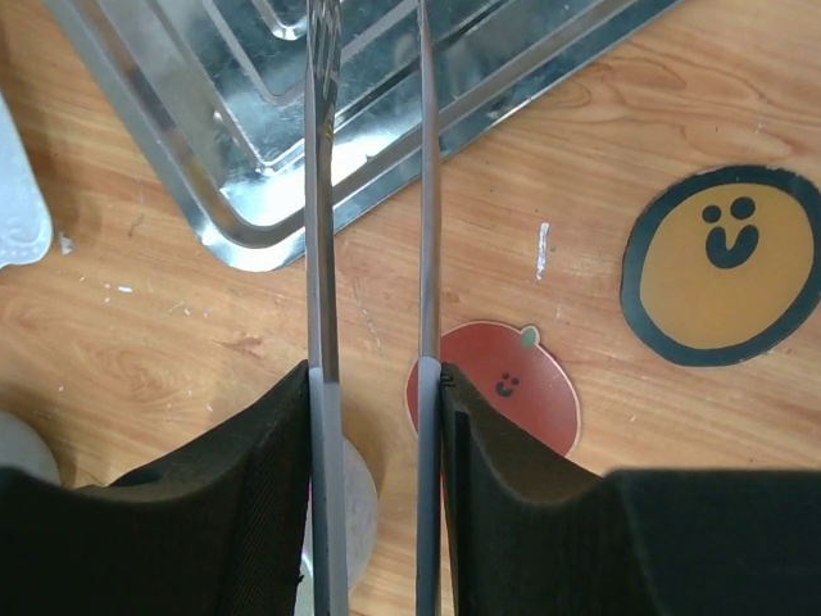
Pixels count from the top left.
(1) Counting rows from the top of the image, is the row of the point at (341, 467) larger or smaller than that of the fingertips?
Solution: larger
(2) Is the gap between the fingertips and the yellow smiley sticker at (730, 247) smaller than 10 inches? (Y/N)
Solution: Y
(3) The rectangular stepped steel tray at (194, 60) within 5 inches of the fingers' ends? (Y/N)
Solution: N
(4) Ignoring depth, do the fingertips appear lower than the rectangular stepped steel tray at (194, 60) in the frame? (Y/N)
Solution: Y
